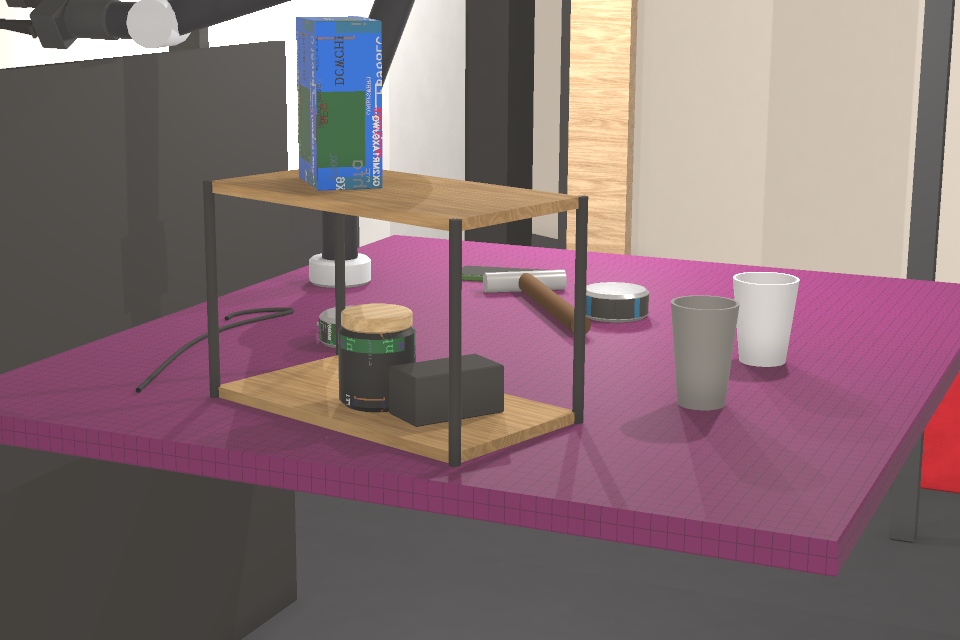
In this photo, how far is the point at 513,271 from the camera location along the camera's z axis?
2.29m

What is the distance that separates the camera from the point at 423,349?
6.174ft

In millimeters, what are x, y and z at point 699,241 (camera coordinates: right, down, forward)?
(766, -274, 5669)

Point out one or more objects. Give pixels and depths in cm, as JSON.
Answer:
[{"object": "box", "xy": [339, 102], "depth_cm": 156.1}, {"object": "block", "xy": [429, 389], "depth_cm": 154.3}]

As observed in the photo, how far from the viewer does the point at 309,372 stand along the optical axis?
173.6 centimetres

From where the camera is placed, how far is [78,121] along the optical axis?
7.097 feet

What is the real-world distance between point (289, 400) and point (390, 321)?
5.68 inches

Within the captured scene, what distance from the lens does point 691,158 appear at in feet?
18.52

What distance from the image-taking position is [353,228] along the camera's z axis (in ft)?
7.27

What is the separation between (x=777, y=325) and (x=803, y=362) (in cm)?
6.5

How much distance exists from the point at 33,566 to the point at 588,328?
0.82 meters

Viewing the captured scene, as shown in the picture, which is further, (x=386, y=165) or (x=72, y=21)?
(x=386, y=165)

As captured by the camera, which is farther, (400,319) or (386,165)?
(386,165)

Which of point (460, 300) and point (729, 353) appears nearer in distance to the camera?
point (460, 300)

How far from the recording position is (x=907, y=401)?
1.68m

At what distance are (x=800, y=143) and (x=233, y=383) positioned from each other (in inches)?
150.69

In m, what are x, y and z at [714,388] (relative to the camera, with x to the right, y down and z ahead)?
(0.236, 0.069, 1.639)

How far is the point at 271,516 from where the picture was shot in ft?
8.99
